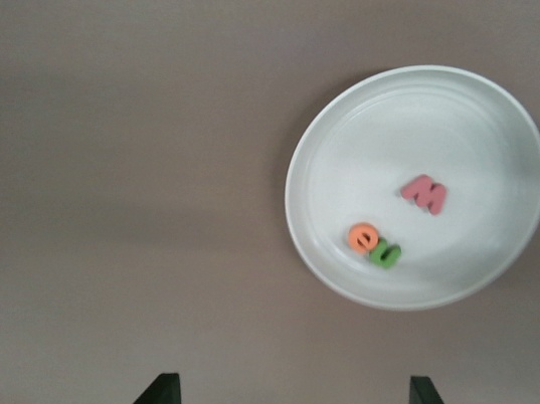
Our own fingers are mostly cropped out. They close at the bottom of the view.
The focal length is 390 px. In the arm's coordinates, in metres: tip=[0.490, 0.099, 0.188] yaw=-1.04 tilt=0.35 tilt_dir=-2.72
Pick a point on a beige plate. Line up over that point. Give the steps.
Beige plate: pixel (332, 131)
Spot straight below the gripper: (316, 218)
Error right in the image ~ 0.013 m
Error up in the image ~ 0.070 m
Image right, in the arm's axes = (cos(yaw), sin(yaw)) = (cos(-1.04), sin(-1.04)) = (0.506, -0.862)
Image up, in the arm's axes = (-sin(yaw), cos(yaw)) = (0.862, 0.506)
Move = error right * image right + error up * image up = 0.013 * (0.506, -0.862) + 0.070 * (0.862, 0.506) = (0.067, 0.024) m
Target = tip + move = (0.490, 0.099) + (0.067, 0.024) = (0.557, 0.123) m
Distance to move = sqrt(0.067**2 + 0.024**2) = 0.071 m
Lined up before the move (within 0.02 m)? 0.071 >= 0.02, so no
